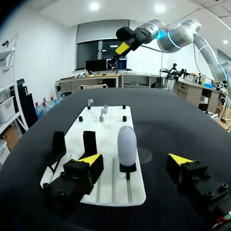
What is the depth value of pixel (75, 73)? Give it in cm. roughly 280.3 centimeters
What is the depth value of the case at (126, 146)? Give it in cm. roughly 10.9 centimeters
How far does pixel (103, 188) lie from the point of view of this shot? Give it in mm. roughly 108 millimeters
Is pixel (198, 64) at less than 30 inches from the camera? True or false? false
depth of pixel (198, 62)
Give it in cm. roughly 191.8 centimeters
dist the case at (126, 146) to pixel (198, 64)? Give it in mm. roughly 3359 millimeters
